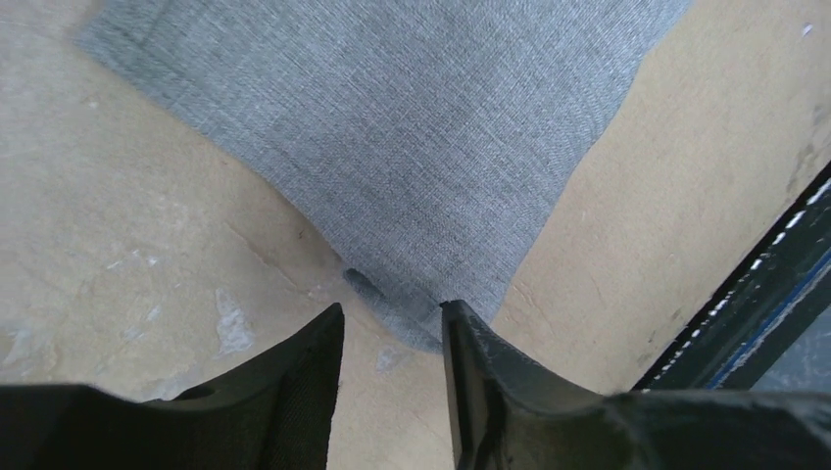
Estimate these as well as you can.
lateral move to align with the grey napkin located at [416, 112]: 6 mm right
lens-to-grey napkin distance: 140 mm
